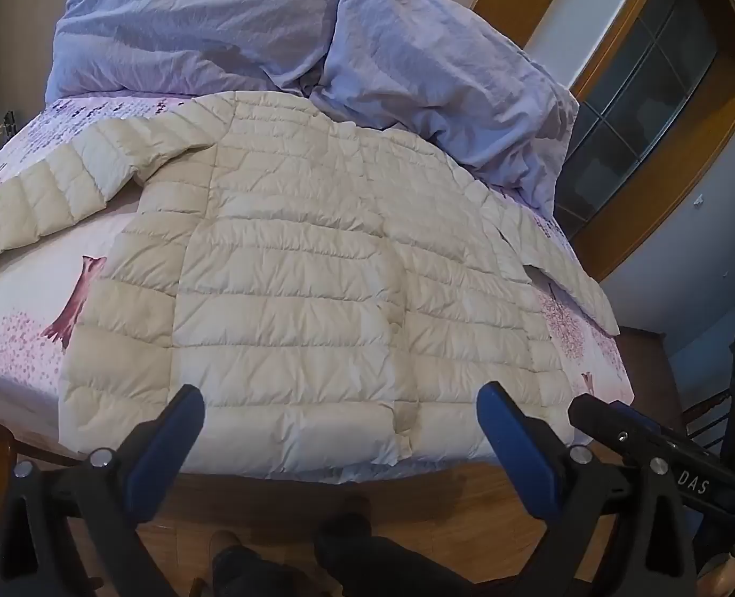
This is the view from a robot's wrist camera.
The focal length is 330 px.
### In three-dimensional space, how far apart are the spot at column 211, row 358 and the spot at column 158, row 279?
around 8.6 centimetres

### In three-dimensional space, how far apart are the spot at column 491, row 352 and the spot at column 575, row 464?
around 28.2 centimetres

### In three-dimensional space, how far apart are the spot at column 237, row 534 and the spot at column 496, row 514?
around 93.5 centimetres

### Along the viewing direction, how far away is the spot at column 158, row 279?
around 23.3 centimetres

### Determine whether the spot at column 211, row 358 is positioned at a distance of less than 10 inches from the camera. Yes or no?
yes

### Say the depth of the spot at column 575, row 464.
around 6.5 centimetres

